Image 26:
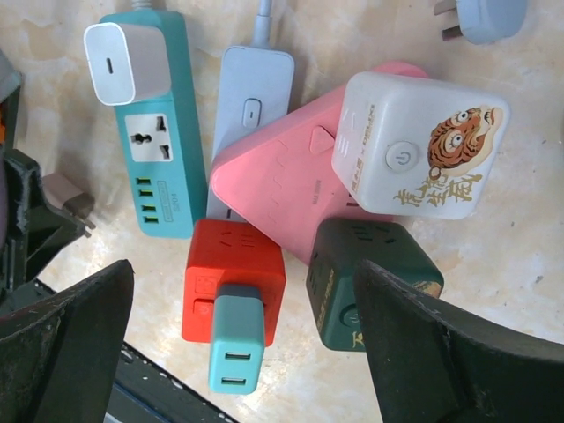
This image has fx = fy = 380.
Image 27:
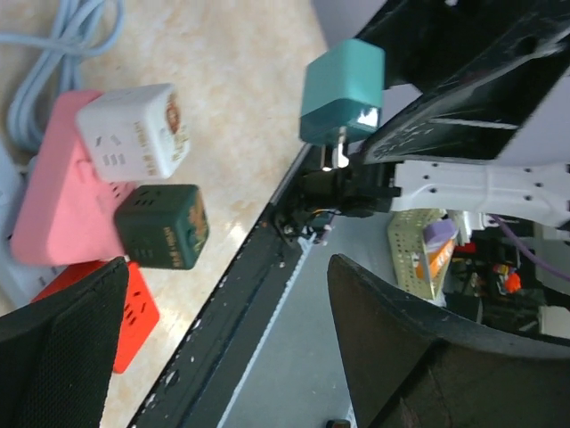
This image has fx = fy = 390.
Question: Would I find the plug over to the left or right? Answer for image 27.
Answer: left

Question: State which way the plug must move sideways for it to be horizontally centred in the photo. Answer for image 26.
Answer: right

